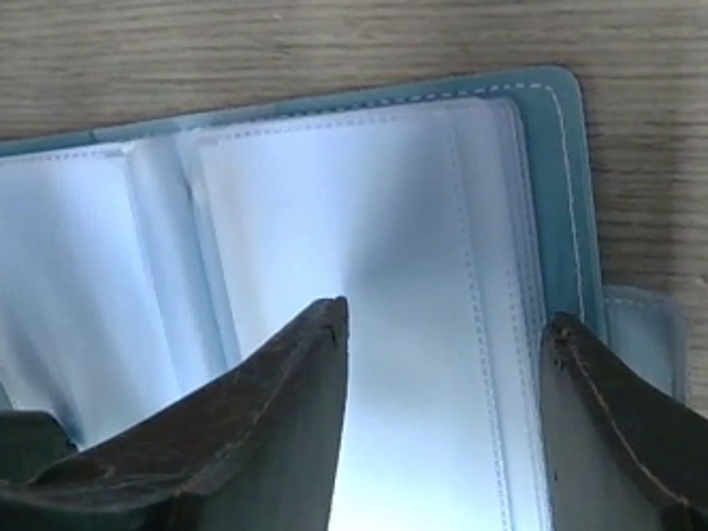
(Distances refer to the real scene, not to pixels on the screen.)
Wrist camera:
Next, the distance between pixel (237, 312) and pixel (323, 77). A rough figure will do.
5 cm
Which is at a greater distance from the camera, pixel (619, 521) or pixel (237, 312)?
Pixel (237, 312)
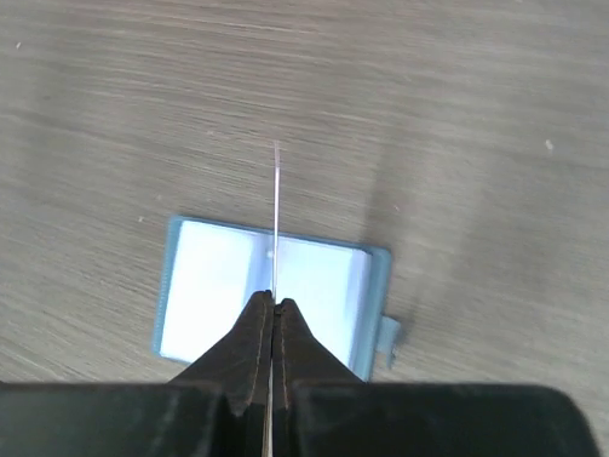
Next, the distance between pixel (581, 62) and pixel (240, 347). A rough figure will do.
27 cm
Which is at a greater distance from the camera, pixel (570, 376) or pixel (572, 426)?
Pixel (570, 376)
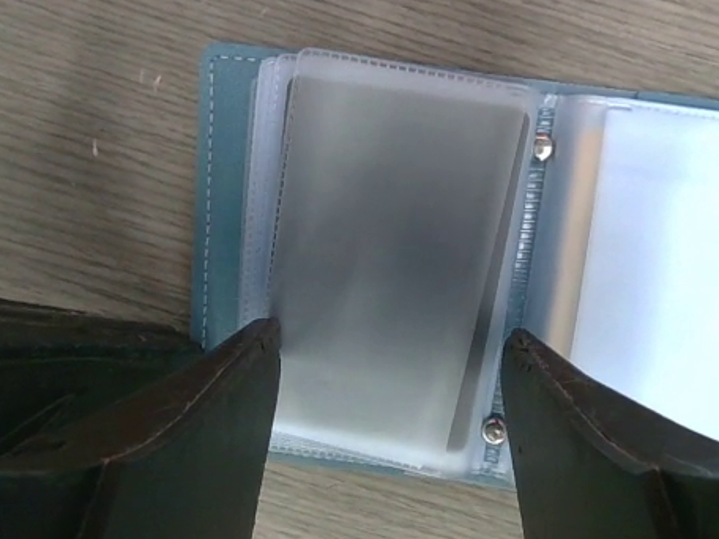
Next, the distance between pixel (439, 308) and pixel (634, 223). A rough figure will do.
5 cm
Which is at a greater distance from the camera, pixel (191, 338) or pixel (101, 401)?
Pixel (191, 338)
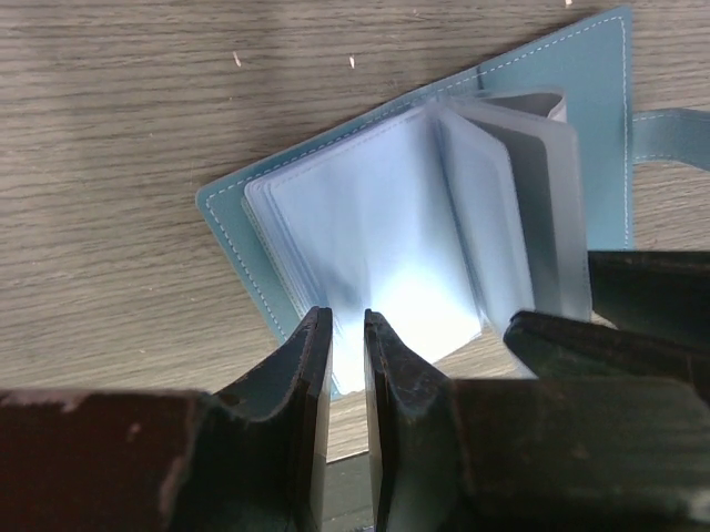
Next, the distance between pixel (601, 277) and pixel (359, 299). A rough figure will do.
7 cm
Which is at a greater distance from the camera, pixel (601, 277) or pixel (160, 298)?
Pixel (160, 298)
